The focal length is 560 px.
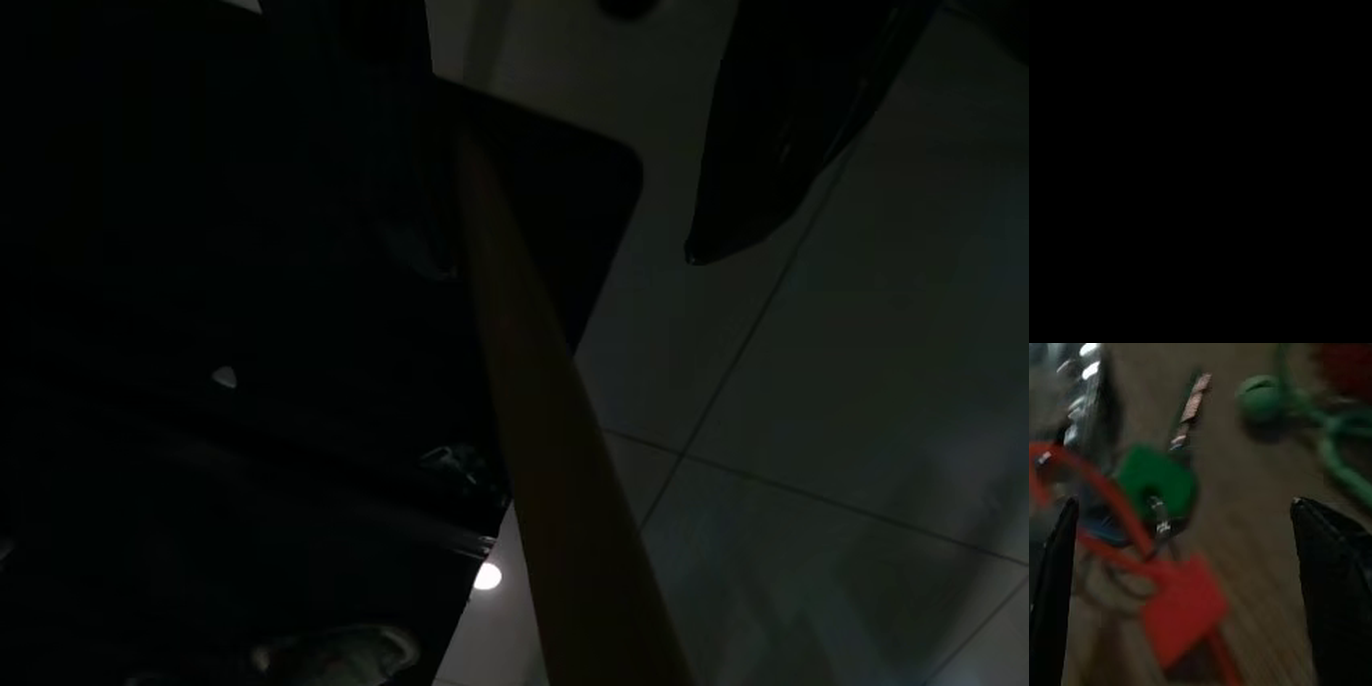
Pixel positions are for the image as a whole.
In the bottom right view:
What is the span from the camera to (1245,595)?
0.14 meters

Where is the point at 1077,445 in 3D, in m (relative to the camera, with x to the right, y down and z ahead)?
(-0.033, -0.019, 0.149)

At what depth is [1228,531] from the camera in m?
0.15

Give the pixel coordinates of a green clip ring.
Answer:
(1366,403)

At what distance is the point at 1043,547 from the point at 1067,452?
0.06 m

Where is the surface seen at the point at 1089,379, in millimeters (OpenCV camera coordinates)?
(-31, -38, 155)

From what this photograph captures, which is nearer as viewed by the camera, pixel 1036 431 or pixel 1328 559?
pixel 1328 559

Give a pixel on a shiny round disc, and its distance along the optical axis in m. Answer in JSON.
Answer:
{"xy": [1054, 388], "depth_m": 0.154}

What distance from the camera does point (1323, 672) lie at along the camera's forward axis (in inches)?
3.87

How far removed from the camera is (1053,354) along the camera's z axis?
0.16m

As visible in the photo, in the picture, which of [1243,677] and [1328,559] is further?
[1243,677]

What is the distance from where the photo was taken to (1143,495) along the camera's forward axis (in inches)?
5.87

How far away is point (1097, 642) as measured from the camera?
138 millimetres

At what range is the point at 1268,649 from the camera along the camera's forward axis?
139 mm

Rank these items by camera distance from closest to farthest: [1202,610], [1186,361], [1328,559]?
[1328,559] < [1202,610] < [1186,361]

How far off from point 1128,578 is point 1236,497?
36 mm

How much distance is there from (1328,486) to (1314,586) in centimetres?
5.6

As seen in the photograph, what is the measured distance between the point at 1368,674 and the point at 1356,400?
0.10 m

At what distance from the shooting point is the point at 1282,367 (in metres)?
0.15
